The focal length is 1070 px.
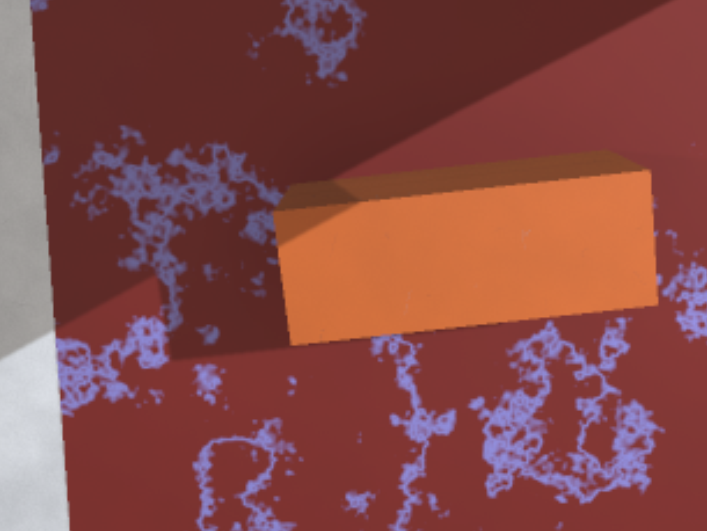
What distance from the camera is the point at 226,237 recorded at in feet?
1.379

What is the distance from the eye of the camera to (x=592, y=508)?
439 mm

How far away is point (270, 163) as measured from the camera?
414 millimetres

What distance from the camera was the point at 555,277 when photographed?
1.145 feet

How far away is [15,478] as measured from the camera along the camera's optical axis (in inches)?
17.48

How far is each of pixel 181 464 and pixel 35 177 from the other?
0.421ft

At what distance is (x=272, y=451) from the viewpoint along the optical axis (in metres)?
0.438

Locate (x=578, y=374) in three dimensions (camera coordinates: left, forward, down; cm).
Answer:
(-9.1, 42.7, 4.4)

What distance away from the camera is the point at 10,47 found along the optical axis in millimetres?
409

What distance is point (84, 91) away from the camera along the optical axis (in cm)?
41.1

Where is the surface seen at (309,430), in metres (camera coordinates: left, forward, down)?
(0.018, 0.435, 0.067)
